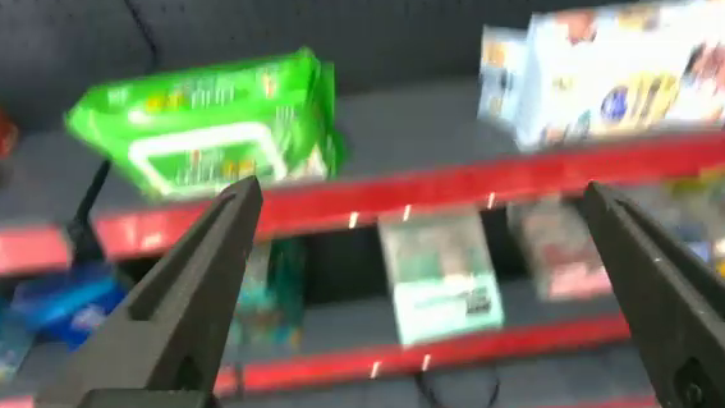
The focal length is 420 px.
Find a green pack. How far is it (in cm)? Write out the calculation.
Location: (205, 127)
Opposite edges: (94, 146), (333, 110)
Size in the image = √((333 − 94)² + (146 − 110)²) = 242 px
True size ≈ 19.3 cm
Distance from the camera = focal length × true size ÷ size in the image = 420 × 19.3 ÷ 242 = 33.5 cm
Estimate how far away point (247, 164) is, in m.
0.36
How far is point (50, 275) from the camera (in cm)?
64.5
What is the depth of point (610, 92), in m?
0.36
